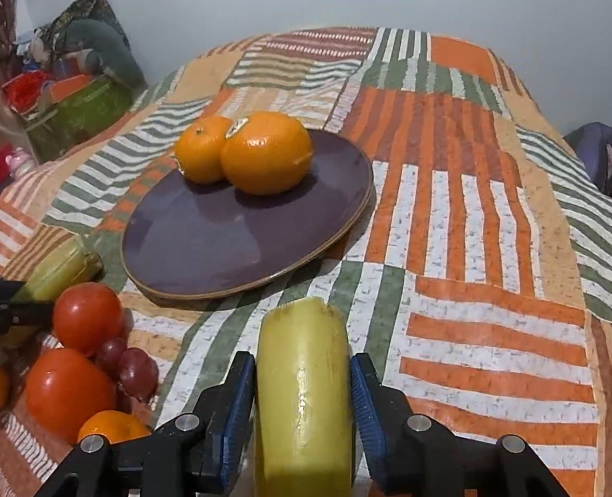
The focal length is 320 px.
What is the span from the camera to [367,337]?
14.9 centimetres

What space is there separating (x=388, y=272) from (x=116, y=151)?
0.403m

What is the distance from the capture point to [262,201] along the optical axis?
23.9 centimetres

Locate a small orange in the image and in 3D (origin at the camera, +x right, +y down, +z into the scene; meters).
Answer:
(112, 427), at (-0.082, 0.073, 0.101)

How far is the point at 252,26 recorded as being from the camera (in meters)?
1.110

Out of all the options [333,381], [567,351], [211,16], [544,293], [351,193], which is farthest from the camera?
[211,16]

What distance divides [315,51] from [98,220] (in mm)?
436

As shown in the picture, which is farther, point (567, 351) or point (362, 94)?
point (362, 94)

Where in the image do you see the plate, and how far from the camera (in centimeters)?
(216, 248), 21.0 centimeters

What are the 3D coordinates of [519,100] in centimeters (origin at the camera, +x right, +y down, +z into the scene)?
(32.6, -23.9, 37.6)

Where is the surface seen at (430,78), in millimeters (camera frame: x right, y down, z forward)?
(168, -238, 372)

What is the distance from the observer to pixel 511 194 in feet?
0.689

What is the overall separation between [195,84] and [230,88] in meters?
0.095

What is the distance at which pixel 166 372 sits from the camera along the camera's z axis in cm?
14.5

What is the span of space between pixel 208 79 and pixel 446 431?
1.845 ft

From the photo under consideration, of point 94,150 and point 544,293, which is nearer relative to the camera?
point 544,293

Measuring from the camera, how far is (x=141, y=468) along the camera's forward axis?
2.20 inches

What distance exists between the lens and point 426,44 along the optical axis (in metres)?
0.472

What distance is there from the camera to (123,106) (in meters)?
1.367
